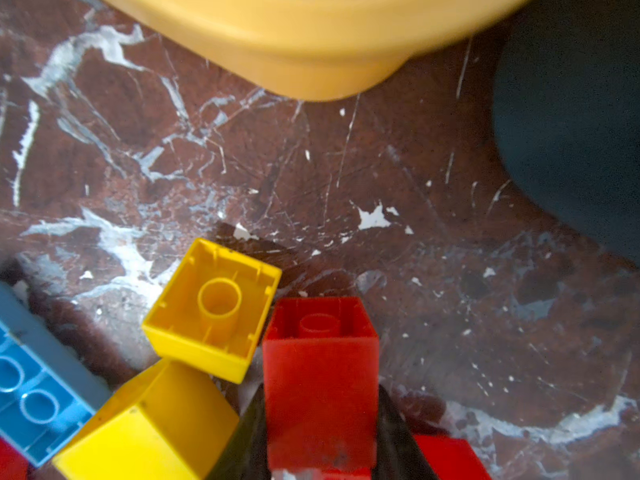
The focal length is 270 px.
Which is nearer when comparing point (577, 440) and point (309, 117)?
point (309, 117)

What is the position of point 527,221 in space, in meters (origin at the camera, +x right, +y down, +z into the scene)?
(0.081, -0.007, 0.106)

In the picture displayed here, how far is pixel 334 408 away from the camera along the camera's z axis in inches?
2.96

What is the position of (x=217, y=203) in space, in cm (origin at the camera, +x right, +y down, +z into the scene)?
(-3.8, -1.3, 10.0)

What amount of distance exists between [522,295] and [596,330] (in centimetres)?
3.8

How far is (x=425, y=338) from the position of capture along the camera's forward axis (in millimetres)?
112

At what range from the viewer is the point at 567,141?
0.211 ft

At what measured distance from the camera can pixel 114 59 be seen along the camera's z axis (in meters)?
0.091

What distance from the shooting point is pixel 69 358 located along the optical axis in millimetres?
100

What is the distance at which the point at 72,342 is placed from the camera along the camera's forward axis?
0.106 metres

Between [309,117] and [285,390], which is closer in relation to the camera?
[285,390]

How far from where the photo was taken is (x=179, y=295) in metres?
0.082

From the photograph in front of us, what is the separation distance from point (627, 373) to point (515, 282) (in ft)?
0.224

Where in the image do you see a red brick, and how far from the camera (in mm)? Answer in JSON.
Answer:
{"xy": [321, 375], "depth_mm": 74}

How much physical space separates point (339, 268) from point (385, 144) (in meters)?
0.046

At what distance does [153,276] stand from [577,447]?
198mm

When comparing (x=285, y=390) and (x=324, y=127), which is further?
(x=324, y=127)

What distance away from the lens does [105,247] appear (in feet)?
0.330
